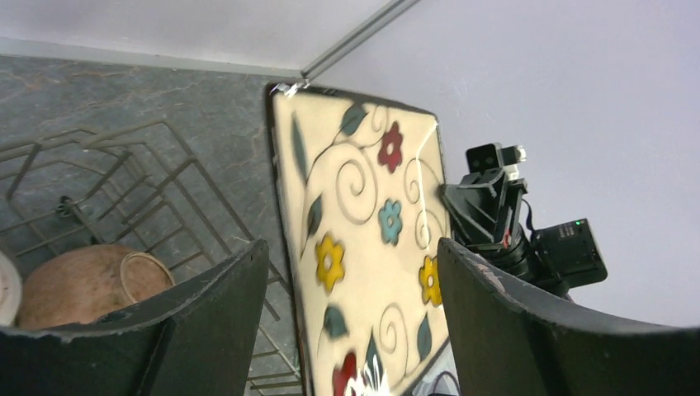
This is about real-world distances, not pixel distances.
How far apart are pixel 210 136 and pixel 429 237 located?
0.439 meters

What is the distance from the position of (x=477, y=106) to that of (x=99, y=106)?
26.26 inches

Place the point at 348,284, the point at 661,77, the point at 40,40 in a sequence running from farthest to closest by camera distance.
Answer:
the point at 661,77
the point at 40,40
the point at 348,284

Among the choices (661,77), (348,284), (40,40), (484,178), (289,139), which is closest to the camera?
(289,139)

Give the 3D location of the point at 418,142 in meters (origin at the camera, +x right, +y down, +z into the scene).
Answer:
(0.053, -0.048, 0.303)

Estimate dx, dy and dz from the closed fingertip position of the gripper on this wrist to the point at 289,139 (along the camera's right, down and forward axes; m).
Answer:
(-0.033, -0.050, 0.038)

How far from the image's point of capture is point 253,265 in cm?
12.3

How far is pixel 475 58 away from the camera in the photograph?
0.736 metres

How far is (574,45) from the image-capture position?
652mm

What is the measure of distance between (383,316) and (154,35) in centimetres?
54.7

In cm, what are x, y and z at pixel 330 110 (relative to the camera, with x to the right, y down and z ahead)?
(-1.5, -5.4, 21.5)

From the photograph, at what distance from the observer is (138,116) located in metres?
0.504

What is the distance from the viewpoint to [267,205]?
0.637 m

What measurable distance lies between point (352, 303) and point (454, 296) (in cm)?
10.7

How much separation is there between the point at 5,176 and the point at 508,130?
78.5 centimetres

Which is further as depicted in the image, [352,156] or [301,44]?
[301,44]

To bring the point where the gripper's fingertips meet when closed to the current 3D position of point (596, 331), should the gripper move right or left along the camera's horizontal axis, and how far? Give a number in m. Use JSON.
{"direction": "right", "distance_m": 0.036}

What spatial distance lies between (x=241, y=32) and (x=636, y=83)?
0.705 metres

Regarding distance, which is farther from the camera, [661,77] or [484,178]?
[661,77]

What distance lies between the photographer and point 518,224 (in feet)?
1.278

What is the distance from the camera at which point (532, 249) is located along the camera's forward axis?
1.370ft

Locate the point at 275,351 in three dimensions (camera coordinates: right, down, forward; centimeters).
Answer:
(-12.3, 23.2, 54.3)

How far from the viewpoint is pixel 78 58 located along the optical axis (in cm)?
46.9

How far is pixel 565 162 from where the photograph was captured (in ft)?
2.305

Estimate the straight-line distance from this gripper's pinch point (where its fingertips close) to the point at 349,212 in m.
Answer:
0.075

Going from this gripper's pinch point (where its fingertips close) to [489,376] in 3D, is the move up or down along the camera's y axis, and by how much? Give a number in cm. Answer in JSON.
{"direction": "down", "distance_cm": 2.6}
